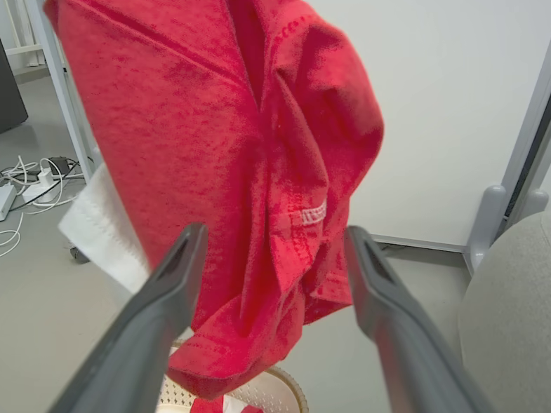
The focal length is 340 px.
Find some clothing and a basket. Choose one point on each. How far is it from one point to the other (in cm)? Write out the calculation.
Clothing: pixel (229, 101), depth ≈ 12.3 cm
Basket: pixel (272, 393), depth ≈ 45.9 cm
Gap across the image ≈ 28.2 cm
Depth gap = 45.9 - 12.3 = 33.6 cm
Total distance = √(gap across the image² + depth gap²) = √(28.2² + 33.6²) = 43.9 cm
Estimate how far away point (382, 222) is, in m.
0.813
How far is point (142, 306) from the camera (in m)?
0.074
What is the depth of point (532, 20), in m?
0.533
